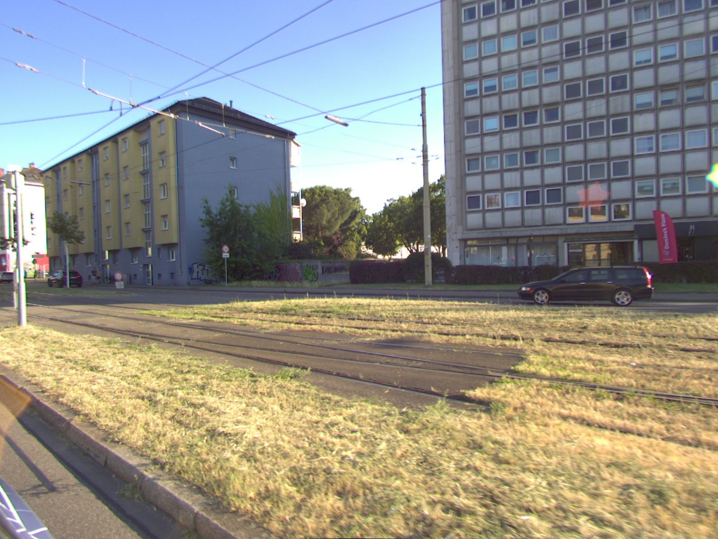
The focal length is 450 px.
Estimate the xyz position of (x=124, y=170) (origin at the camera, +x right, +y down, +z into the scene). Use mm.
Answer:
(-23912, -9769, 45594)

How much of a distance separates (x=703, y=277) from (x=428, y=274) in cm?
1413

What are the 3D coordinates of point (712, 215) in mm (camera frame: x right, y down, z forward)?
(23020, -3386, 29247)

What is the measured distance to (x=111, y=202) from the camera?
47.5 metres

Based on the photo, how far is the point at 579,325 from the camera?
9907 millimetres

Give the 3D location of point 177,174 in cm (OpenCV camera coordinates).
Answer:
(-1611, -814, 3961)

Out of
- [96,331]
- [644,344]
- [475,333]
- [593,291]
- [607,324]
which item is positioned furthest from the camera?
[593,291]

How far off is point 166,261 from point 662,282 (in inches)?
1501

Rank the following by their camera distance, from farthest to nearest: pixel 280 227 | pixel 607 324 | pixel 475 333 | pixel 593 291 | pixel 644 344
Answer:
pixel 280 227 > pixel 593 291 > pixel 607 324 > pixel 475 333 > pixel 644 344

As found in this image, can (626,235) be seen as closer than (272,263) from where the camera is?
Yes

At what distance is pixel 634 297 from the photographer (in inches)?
646

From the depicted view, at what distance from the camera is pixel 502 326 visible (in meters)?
9.78

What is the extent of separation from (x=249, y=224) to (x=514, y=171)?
21.2m

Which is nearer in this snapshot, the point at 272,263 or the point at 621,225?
the point at 621,225

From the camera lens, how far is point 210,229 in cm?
3801

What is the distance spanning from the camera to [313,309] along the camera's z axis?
1446cm

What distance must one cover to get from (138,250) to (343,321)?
39.7m

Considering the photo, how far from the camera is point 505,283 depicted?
90.6ft

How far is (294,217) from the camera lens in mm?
49153

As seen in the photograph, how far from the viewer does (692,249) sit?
100 ft

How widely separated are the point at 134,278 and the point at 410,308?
4099 centimetres

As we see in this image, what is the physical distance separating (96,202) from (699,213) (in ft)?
188

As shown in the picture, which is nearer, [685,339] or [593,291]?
[685,339]
